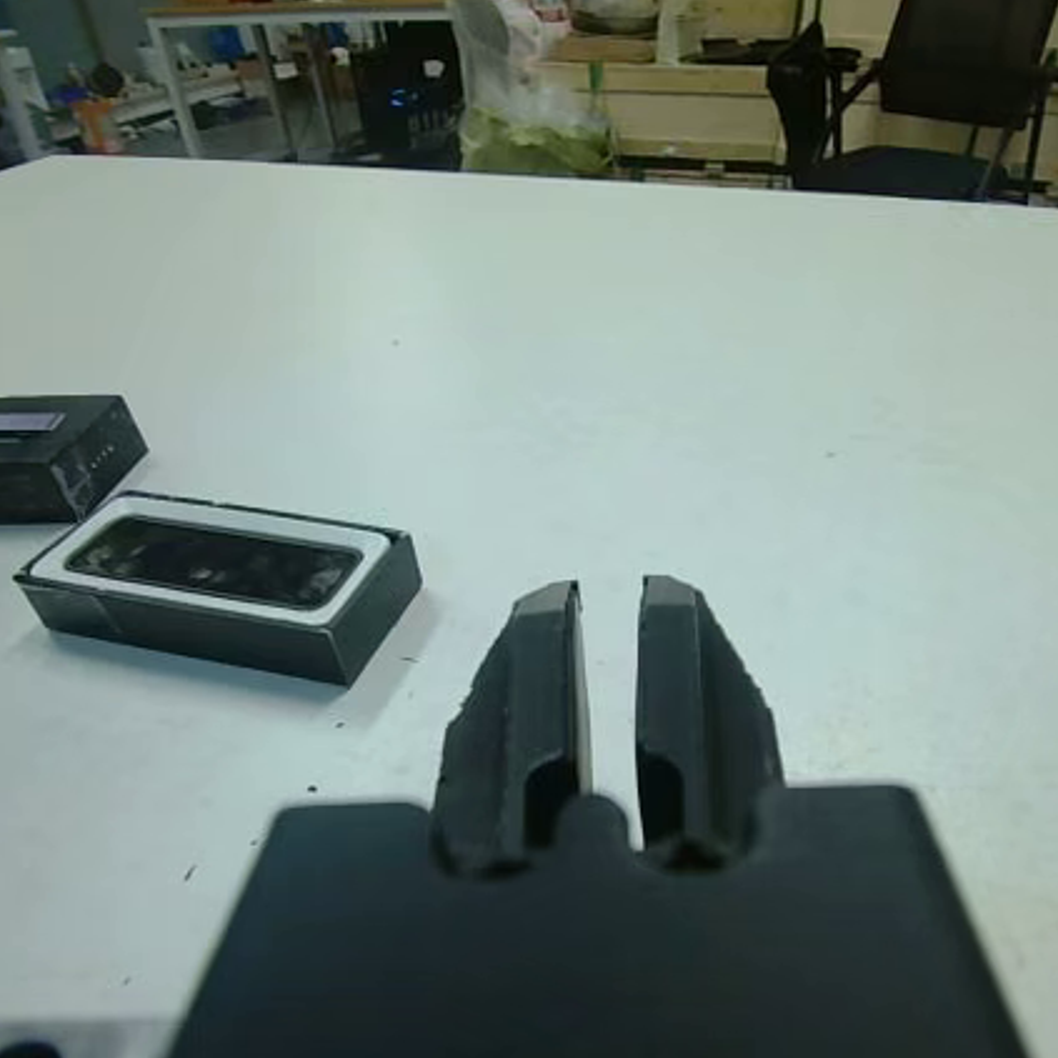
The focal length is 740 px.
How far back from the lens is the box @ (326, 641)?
201 millimeters or so.
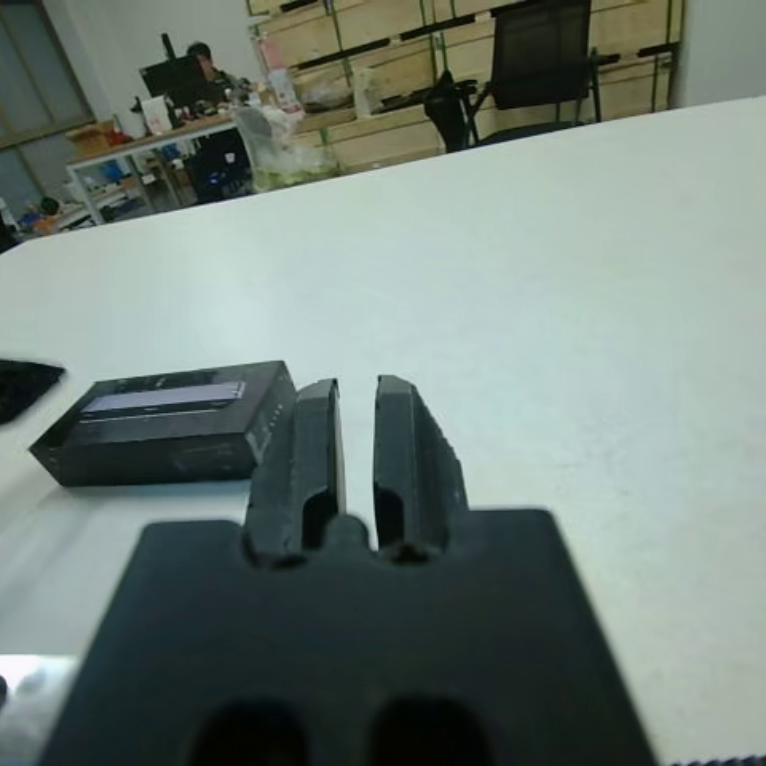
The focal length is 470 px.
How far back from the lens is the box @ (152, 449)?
202 millimeters or so.
